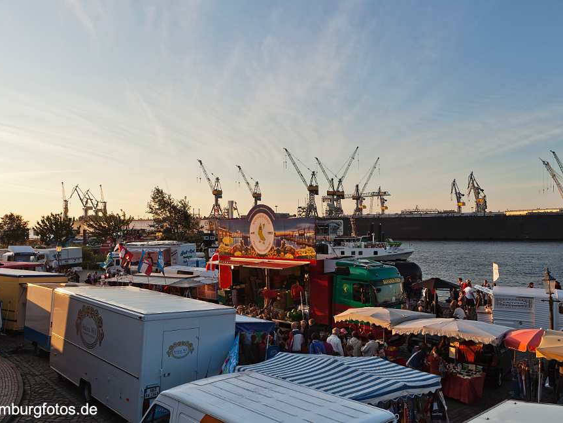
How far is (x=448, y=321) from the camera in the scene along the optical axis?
11745mm

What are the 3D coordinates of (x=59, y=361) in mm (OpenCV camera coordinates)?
(-6086, 4134, 11577)

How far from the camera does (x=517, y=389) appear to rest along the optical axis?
1079cm

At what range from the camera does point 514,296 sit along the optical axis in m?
16.3

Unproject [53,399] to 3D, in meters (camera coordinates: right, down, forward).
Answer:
(-5.68, 4.68, 10.51)

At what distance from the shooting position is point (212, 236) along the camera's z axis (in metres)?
80.3

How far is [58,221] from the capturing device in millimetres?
66185

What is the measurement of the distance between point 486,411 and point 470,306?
16.5 m

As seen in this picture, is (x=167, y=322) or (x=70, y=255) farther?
(x=70, y=255)

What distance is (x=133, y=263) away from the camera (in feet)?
120

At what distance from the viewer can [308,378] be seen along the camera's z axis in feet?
22.4

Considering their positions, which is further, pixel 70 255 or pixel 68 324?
pixel 70 255

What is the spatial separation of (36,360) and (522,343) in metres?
14.9

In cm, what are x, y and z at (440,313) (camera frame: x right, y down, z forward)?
(753, 483, 1928)

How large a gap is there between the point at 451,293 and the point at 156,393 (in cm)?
1885

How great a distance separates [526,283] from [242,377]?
163 ft

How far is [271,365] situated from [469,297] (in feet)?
50.3

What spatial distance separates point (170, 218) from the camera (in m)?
67.2

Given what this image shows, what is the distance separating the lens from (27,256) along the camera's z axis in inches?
1513

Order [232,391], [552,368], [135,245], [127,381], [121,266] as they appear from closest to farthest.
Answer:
[232,391]
[127,381]
[552,368]
[121,266]
[135,245]

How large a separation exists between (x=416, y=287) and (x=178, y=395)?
20.4 meters

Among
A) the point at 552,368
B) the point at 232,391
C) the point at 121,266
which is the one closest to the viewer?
the point at 232,391

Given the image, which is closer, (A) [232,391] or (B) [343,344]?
(A) [232,391]
